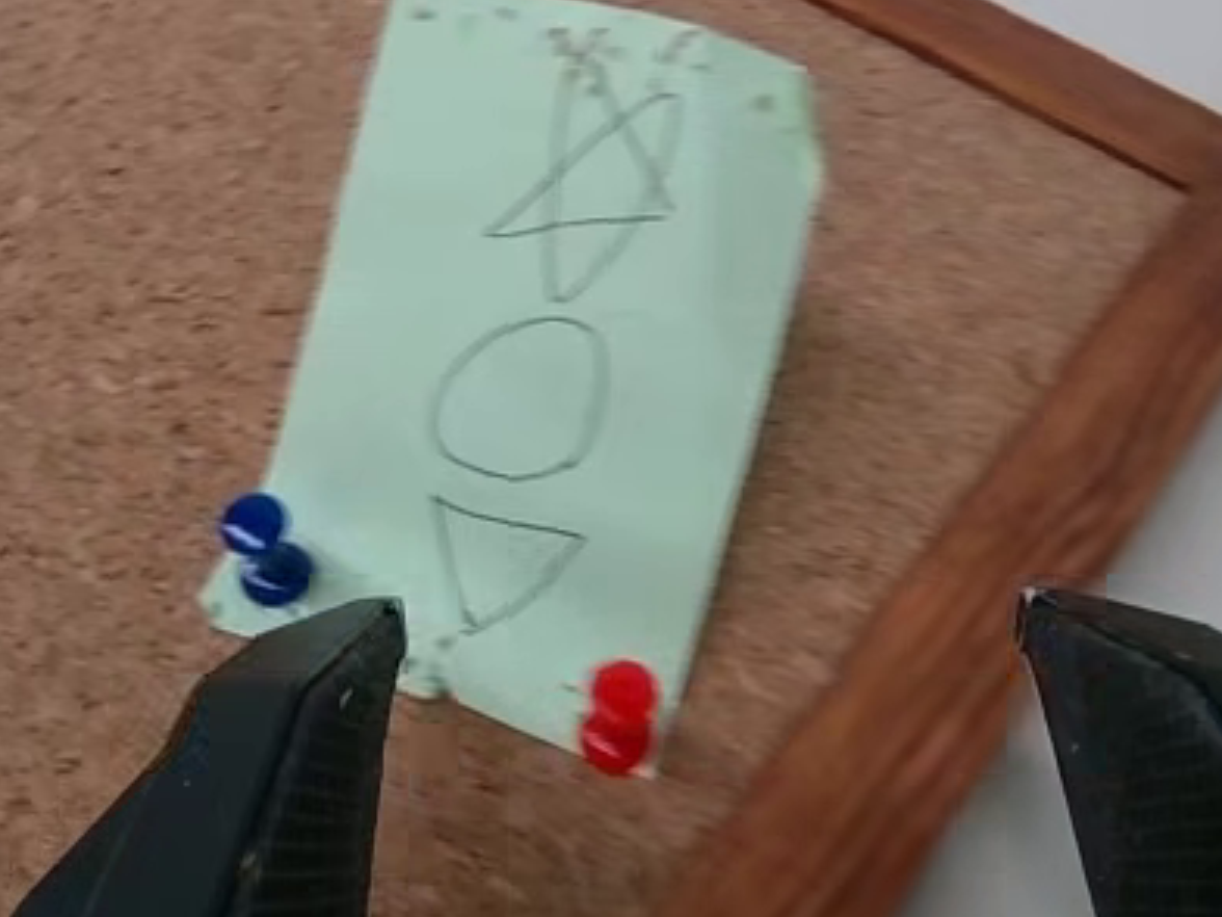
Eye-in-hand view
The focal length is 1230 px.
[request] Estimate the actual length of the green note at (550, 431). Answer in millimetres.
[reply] 73 mm
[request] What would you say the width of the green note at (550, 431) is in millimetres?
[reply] 51 mm
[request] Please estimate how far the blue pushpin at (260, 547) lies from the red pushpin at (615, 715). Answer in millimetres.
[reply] 38 mm
